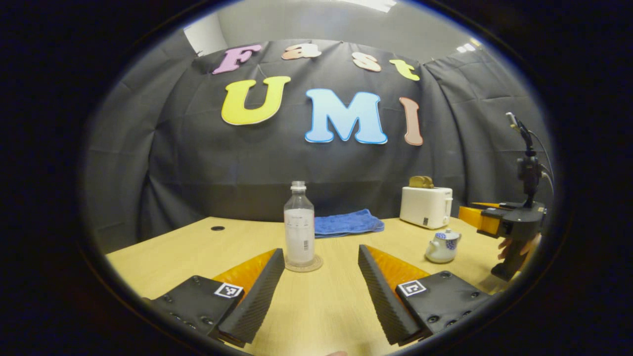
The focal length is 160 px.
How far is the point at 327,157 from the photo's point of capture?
0.646m

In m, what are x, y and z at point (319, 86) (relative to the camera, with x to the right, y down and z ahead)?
(0.009, -0.521, 0.641)

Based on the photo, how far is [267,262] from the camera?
4.34 inches

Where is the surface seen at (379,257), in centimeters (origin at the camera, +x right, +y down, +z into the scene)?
(5.1, 7.2, 11.1)

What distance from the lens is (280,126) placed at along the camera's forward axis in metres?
0.632

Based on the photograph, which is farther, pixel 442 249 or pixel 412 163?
pixel 412 163

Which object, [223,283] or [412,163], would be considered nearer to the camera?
[223,283]

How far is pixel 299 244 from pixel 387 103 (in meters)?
0.824

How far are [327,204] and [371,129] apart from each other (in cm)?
43.2

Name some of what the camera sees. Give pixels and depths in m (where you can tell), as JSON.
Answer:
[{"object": "water bottle", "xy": [299, 225]}, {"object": "bench", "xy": [207, 247], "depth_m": 0.345}]

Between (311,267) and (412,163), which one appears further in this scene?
(412,163)

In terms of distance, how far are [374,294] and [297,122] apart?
0.689m

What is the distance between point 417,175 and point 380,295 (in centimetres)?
79.6

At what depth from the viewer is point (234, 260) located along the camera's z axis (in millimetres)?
304

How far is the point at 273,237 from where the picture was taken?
494 millimetres

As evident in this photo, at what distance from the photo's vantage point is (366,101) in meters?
0.658

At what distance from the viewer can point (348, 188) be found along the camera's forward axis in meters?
0.660

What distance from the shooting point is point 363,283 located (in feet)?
0.771
